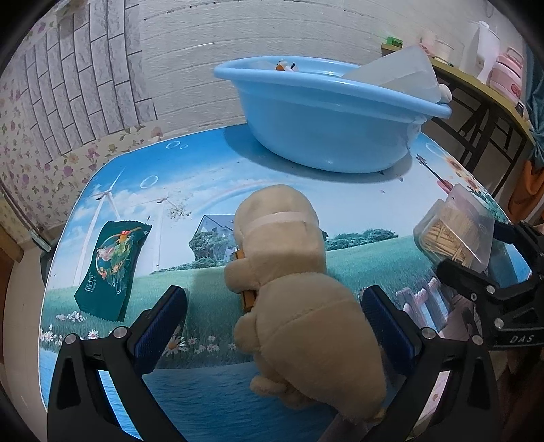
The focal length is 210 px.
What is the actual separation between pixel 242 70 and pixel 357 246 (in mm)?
145

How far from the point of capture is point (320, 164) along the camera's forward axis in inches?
6.78

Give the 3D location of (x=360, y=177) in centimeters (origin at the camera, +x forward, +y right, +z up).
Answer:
(18.8, 8.6, 4.9)

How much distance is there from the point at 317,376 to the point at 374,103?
0.472 feet

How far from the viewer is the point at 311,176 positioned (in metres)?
0.186

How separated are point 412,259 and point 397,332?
0.084m

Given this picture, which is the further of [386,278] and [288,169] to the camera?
[288,169]

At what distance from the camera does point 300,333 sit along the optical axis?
0.060m

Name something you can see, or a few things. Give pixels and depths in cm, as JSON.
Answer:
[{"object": "beige plush toy", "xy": [292, 272], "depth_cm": 8.5}, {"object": "green snack packet", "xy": [112, 269], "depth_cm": 11.1}, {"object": "blue basin", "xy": [326, 116], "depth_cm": 12.6}]

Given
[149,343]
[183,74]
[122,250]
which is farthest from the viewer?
[183,74]

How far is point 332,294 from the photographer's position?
6.9 cm

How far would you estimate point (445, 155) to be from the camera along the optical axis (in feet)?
0.836

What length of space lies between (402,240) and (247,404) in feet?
0.492

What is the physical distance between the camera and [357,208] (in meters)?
0.160

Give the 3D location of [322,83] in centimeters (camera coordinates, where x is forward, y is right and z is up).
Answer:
(9.3, 2.7, 7.9)

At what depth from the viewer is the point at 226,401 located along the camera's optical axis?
0.075 meters

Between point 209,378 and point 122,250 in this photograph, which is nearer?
point 209,378

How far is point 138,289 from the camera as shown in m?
0.113
